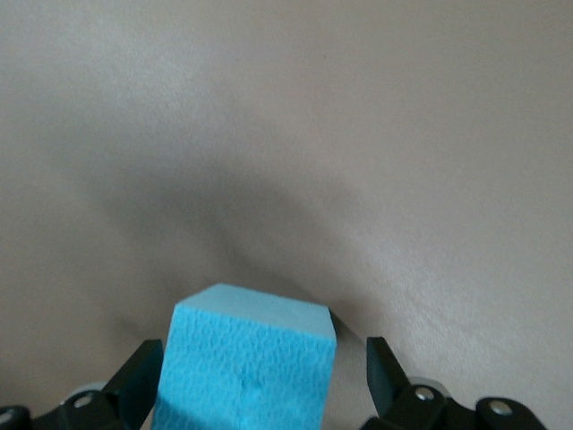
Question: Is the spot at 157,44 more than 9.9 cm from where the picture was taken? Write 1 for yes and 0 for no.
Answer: 1

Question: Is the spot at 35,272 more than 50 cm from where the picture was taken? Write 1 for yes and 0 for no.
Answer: 0

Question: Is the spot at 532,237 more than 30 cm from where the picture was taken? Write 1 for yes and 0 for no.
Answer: 0

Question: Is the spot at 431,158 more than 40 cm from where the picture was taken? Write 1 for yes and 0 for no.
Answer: 0

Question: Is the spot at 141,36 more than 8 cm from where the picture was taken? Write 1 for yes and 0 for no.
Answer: 1

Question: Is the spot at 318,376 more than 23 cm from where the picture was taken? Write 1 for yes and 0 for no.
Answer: 0

